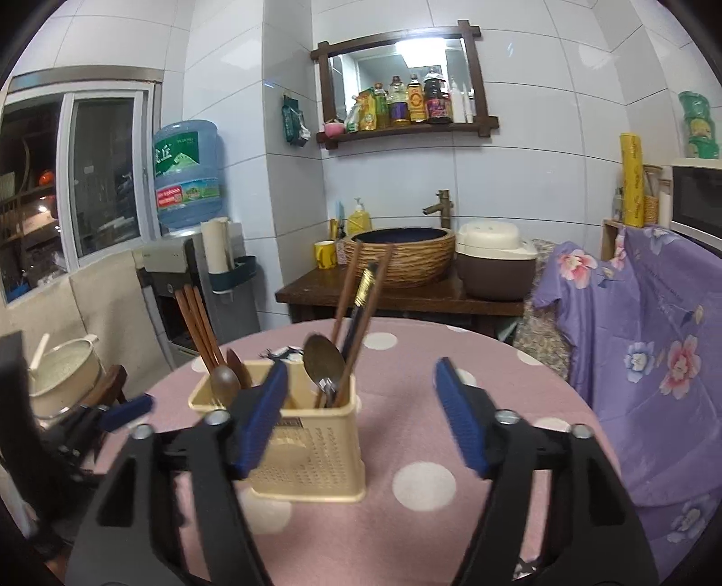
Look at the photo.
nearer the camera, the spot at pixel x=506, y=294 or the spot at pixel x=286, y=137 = the spot at pixel x=506, y=294
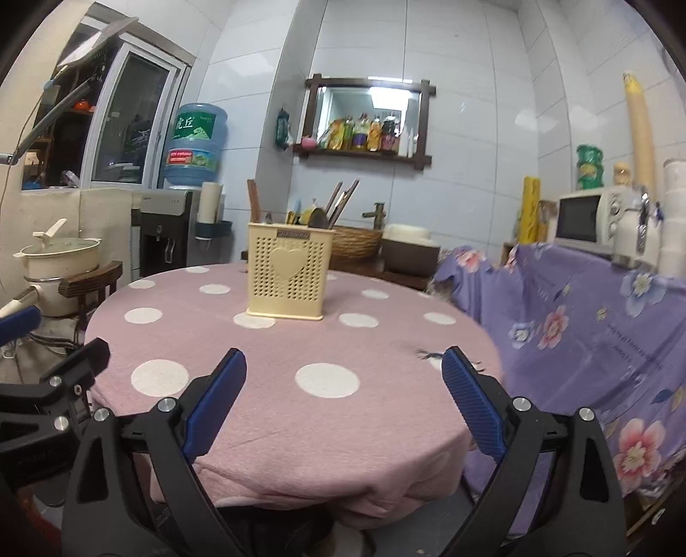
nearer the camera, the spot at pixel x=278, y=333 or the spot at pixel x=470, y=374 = the spot at pixel x=470, y=374
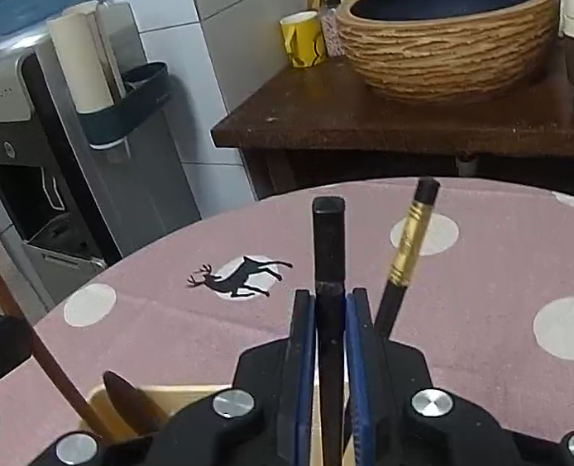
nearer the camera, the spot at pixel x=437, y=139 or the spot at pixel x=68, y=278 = the spot at pixel x=437, y=139
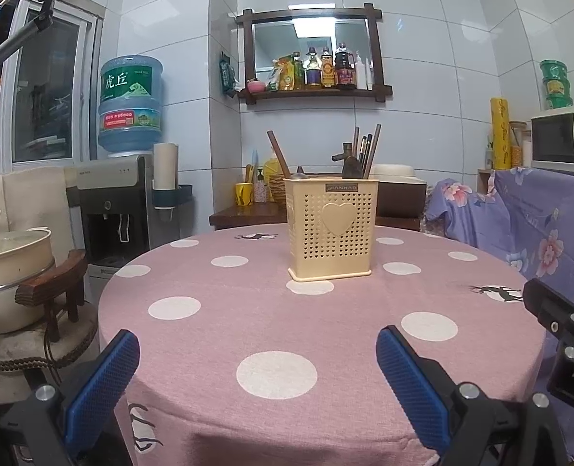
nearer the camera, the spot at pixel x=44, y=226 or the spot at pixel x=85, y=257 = the spot at pixel x=85, y=257
